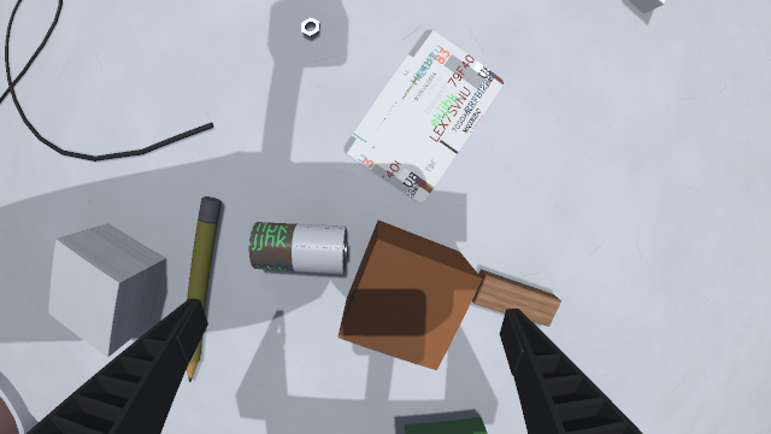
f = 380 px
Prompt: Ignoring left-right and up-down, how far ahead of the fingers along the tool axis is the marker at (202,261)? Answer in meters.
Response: Close to 0.085 m.

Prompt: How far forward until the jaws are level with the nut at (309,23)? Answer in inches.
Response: Around 5.4 in to go.

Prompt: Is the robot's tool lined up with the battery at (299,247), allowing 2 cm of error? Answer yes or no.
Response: No

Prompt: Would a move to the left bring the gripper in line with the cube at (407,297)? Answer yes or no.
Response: No

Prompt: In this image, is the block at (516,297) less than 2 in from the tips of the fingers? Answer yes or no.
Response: No

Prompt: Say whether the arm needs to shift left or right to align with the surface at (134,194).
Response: Going by the photo, left.

